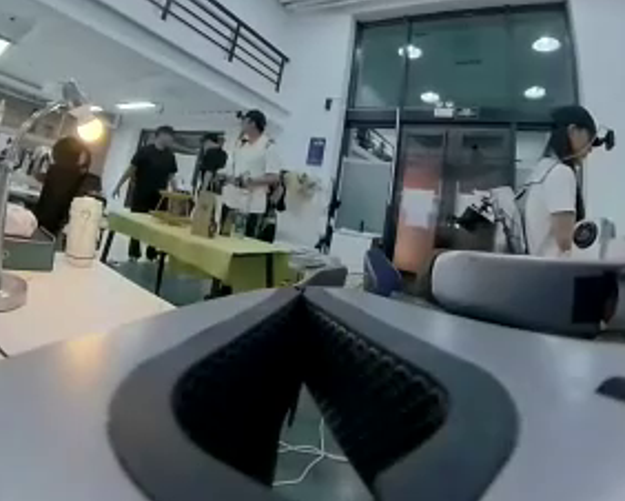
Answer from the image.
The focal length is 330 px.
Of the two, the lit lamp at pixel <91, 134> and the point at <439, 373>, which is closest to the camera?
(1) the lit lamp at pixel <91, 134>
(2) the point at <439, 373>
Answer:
2
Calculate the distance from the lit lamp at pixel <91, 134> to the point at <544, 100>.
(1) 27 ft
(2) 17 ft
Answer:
2
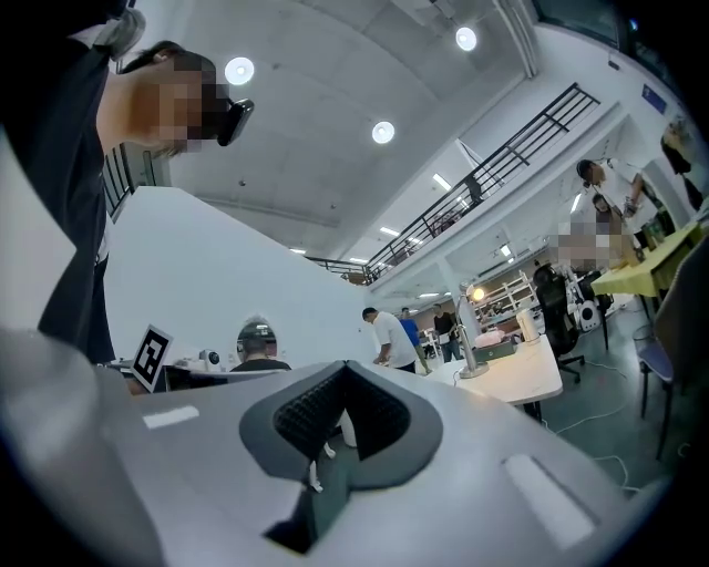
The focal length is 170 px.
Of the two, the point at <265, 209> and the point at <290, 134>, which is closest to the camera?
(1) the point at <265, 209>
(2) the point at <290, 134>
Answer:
2
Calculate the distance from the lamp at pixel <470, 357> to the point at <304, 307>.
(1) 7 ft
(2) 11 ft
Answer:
1
